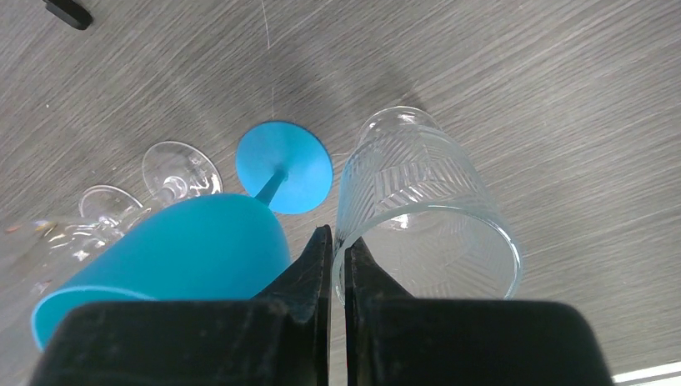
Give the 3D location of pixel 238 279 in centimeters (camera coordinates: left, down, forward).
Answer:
(3.7, 3.1, 13.0)

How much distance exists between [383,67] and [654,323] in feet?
0.963

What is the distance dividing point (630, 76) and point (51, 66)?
0.383 meters

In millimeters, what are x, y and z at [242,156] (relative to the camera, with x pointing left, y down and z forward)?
(73, -27, 270)

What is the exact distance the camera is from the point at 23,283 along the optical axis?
15.34 inches

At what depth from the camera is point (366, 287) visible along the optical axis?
86 millimetres

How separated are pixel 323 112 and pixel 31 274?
1.212 feet

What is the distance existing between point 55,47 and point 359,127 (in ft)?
0.728

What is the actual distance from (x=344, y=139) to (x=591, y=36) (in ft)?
0.513

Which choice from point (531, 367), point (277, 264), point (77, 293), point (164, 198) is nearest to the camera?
point (531, 367)

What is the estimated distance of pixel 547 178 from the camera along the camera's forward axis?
240 mm

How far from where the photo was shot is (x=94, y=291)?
4.77 inches

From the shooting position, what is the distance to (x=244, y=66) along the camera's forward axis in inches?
9.42

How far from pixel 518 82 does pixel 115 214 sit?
336mm

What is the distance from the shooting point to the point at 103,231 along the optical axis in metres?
0.333

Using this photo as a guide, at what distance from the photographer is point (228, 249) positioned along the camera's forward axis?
138mm

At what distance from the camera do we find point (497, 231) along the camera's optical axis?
0.132 metres

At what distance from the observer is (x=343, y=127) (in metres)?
0.247

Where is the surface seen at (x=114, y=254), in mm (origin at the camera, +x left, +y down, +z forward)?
(79, 22, 126)

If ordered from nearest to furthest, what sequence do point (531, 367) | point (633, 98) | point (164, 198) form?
point (531, 367) → point (633, 98) → point (164, 198)

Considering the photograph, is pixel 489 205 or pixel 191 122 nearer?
pixel 489 205

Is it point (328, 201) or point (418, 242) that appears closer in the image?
point (418, 242)
